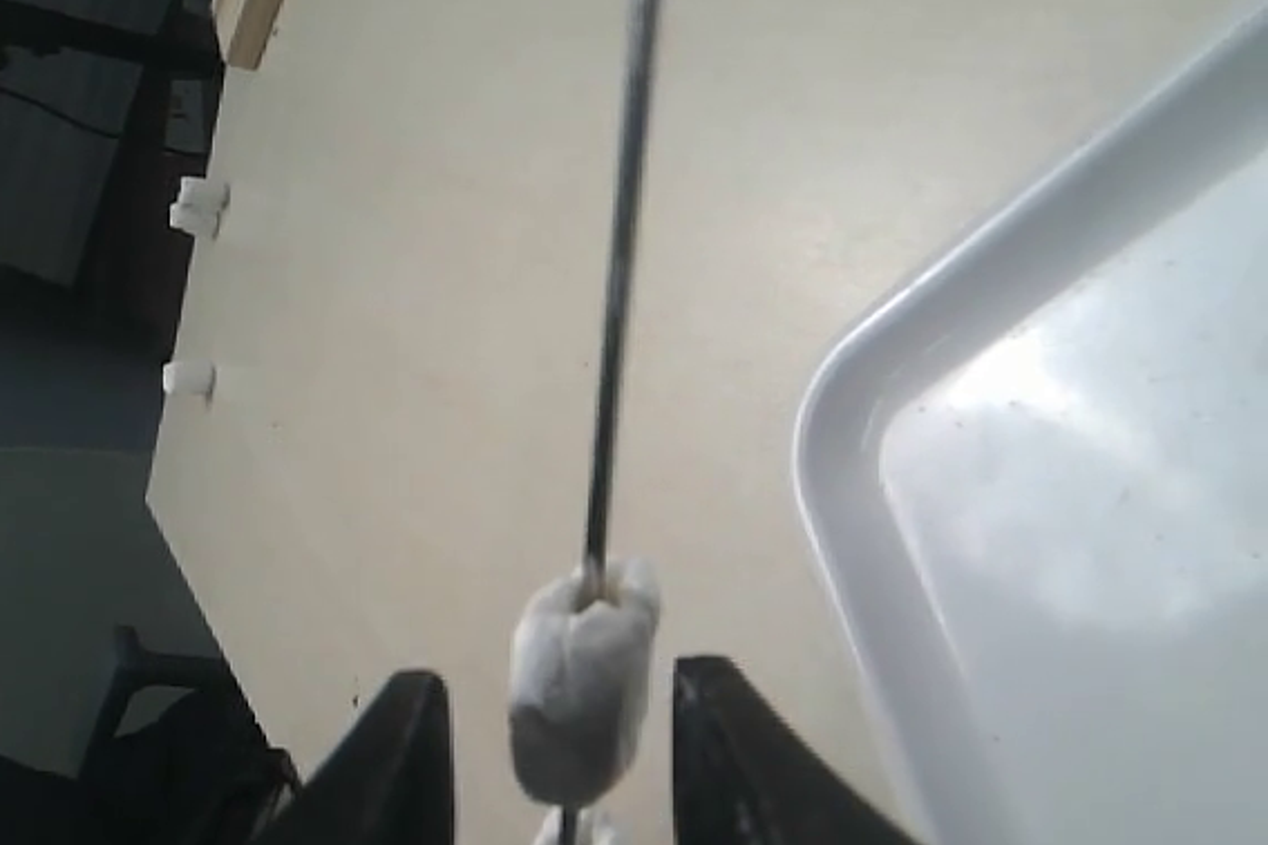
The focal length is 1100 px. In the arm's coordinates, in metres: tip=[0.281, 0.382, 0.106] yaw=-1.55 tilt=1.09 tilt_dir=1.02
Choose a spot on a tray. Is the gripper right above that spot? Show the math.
Tray: pixel (1032, 441)
Going straight down, the gripper lands at: (1153, 721)
Gap right in the image ~ -0.020 m
Gap up in the image ~ 0.048 m
Image right, in the arm's axes = (cos(yaw), sin(yaw)) = (cos(-1.55), sin(-1.55)) = (0.021, -1.000)
Image up, in the arm's axes = (-sin(yaw), cos(yaw)) = (1.000, 0.021)
Move = gap right * image right + gap up * image up = -0.020 * (0.021, -1.000) + 0.048 * (1.000, 0.021) = (0.048, 0.021) m
Goal = tip + move = (0.281, 0.382) + (0.048, 0.021) = (0.329, 0.403) m
Length of the move = sqrt(0.048**2 + 0.021**2) = 0.052 m
Lined up (within 0.02 m)? 0.052 >= 0.02, so no
